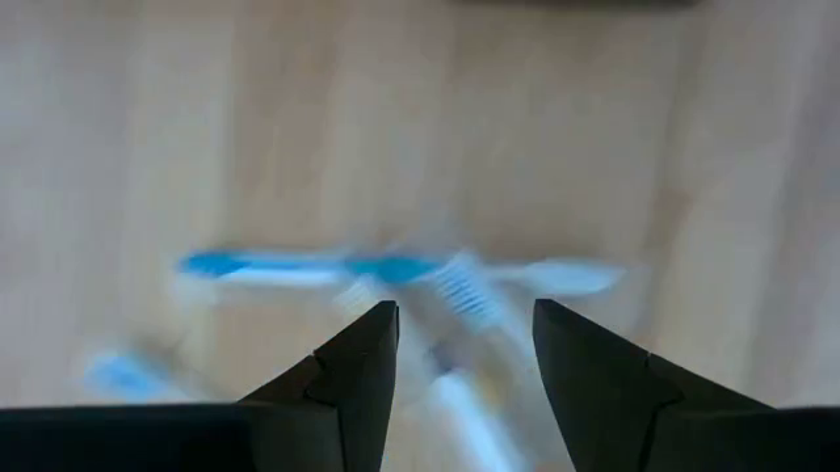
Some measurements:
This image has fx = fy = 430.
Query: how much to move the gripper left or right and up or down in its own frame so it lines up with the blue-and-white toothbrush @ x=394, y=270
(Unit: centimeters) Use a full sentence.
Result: To line the gripper up with the blue-and-white toothbrush @ x=394, y=270 in its own frame, it should move 2.3 centimeters to the left and 2.1 centimeters down.
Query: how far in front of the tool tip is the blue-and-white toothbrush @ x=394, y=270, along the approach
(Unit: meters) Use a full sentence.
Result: Projected onto the approach axis, the distance from the fingertips to the blue-and-white toothbrush @ x=394, y=270 comes to 0.074 meters.
